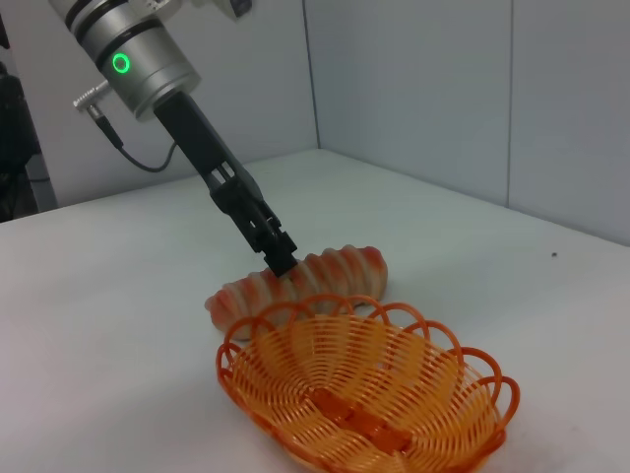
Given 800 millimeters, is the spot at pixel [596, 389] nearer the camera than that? Yes.
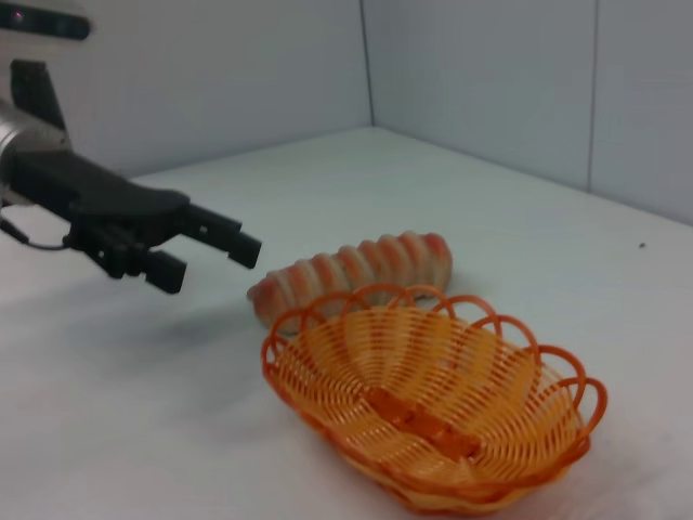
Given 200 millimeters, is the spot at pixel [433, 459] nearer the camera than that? No.
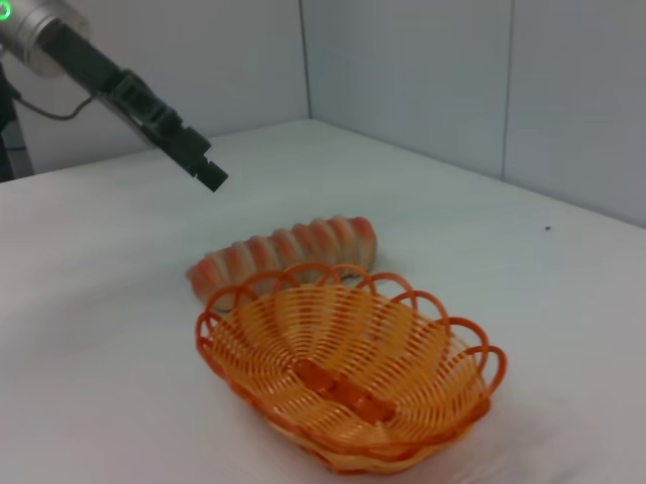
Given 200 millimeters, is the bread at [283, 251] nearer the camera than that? No.
